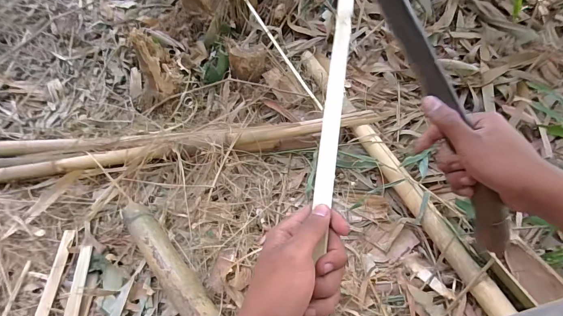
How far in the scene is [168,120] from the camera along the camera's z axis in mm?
1048

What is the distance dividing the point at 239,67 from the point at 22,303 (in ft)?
2.696

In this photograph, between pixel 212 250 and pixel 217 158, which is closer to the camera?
pixel 212 250

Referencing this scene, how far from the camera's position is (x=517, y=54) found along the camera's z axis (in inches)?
43.47

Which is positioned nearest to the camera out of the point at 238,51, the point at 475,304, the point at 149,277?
the point at 475,304

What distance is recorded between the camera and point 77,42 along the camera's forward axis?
141.9 cm

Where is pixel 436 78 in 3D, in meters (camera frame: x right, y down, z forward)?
(0.159, -0.081, 0.329)

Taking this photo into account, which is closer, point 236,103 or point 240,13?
point 236,103

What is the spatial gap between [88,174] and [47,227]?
0.167 meters

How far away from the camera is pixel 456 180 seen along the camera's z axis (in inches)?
13.36

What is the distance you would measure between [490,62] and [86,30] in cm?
164.8

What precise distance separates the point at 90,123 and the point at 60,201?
293 mm

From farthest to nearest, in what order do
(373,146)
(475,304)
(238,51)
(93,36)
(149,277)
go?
(93,36) > (238,51) > (373,146) > (149,277) > (475,304)

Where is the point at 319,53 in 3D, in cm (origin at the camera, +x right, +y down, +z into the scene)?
(13.5, -37.0, 115.1)

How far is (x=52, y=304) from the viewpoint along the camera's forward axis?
2.331 feet

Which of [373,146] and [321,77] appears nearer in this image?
[373,146]

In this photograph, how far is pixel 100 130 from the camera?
105.2cm

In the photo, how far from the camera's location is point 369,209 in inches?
31.93

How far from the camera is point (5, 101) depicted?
3.869ft

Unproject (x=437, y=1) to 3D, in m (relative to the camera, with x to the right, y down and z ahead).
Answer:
(0.559, -0.559, 1.161)

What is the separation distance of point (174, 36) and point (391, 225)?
1053mm

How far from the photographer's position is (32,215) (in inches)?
33.29

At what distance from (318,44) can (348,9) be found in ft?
2.616
